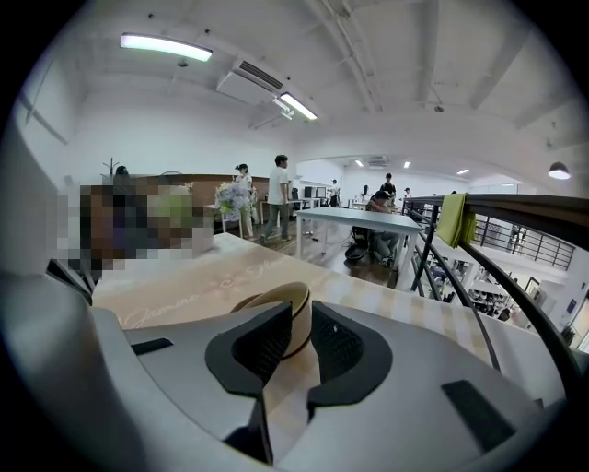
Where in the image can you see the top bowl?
(300, 321)

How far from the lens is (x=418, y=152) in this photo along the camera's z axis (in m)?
2.400

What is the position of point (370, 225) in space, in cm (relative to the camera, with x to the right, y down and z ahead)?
(56.9, -8.7, 105.5)

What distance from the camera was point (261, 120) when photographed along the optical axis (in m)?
2.875

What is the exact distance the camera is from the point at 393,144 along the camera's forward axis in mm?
2676

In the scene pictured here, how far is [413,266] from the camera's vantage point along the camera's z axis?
124.1cm

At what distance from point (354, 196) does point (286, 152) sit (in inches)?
115.96

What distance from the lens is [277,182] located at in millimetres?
2250

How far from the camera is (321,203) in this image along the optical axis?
555.1cm

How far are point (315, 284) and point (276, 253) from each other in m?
0.204

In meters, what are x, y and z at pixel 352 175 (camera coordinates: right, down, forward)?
(1.978, -2.303, 4.878)

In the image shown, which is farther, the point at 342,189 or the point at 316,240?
the point at 342,189

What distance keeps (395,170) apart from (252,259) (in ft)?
17.470

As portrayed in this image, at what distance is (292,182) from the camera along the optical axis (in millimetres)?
4543

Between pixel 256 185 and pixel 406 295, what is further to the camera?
pixel 256 185

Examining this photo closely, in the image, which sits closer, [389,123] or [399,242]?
[399,242]

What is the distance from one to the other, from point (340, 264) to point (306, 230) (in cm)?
188.0

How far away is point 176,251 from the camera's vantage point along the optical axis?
43.1 cm
